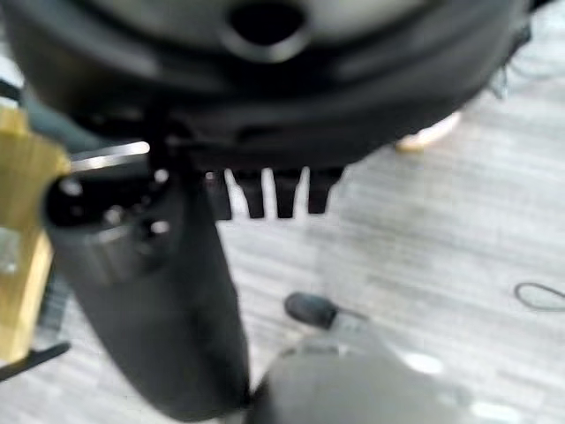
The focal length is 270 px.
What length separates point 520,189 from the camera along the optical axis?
524mm

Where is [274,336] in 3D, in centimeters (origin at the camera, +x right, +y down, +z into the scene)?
(-1.1, 25.3, 58.6)

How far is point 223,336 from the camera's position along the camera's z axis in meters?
0.090

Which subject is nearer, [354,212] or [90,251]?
[90,251]

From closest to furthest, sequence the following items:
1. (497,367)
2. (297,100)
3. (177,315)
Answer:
(297,100), (177,315), (497,367)

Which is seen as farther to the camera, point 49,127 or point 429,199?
point 429,199

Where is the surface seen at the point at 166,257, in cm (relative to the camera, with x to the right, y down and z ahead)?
(-2.6, 0.8, 6.0)

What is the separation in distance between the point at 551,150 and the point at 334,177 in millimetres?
672

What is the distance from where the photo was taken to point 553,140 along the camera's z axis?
1.703 feet

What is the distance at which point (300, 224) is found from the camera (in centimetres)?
59.2

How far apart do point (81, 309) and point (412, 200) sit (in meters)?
0.590

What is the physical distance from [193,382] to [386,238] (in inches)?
20.98

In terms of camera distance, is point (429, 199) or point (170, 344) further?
point (429, 199)

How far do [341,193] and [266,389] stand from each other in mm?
521

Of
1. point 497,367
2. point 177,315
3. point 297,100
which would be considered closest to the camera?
point 297,100

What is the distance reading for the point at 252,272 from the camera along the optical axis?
23.83 inches

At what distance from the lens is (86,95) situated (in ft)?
0.158

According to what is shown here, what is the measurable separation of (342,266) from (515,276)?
1.088 ft

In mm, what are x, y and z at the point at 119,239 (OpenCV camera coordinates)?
(-32, 4, 53)

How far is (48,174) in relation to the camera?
23.64 inches

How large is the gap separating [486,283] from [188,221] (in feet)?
2.104

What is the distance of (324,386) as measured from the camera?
93 mm

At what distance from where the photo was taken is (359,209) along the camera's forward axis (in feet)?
1.875
